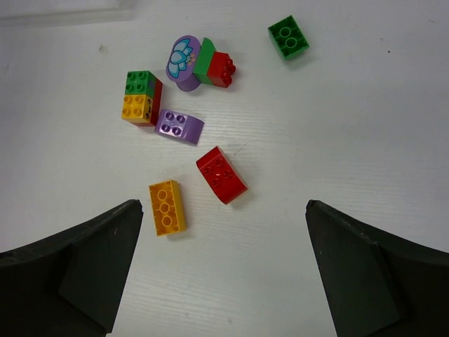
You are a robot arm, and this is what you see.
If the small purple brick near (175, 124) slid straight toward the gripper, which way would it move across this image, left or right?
right
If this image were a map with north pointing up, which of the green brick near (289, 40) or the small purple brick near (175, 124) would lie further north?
the green brick
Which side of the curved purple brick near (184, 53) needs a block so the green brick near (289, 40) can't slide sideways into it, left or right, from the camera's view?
right
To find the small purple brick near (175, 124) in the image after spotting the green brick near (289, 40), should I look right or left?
left
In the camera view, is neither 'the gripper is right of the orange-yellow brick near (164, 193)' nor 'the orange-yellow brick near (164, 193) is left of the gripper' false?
yes
